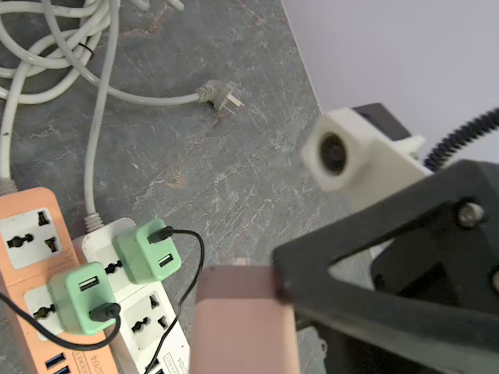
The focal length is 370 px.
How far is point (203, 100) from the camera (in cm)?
41.4
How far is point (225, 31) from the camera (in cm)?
48.4
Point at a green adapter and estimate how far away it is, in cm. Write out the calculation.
Pixel: (150, 259)
Opposite edges: (135, 227), (160, 280)
Size in pixels = √((160 - 135)² + (280 - 227)²) = 59 px
Real size ≈ 4.0 cm
Distance = focal length × real size / size in pixels = 370 × 4.0 / 59 = 25.1 cm
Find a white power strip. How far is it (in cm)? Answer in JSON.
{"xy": [147, 311], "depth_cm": 30.7}
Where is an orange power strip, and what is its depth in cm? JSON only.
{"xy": [20, 225], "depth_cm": 25.6}
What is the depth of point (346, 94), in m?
0.616
